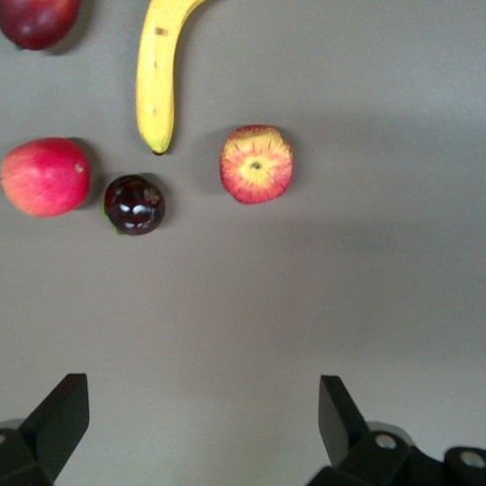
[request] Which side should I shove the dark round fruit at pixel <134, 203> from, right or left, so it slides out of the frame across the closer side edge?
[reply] right
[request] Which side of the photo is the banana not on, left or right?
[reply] right
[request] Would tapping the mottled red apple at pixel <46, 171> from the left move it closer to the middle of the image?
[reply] yes
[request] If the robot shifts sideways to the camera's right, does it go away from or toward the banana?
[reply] away from
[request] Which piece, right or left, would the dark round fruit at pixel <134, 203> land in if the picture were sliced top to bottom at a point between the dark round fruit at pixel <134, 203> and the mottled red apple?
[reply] right
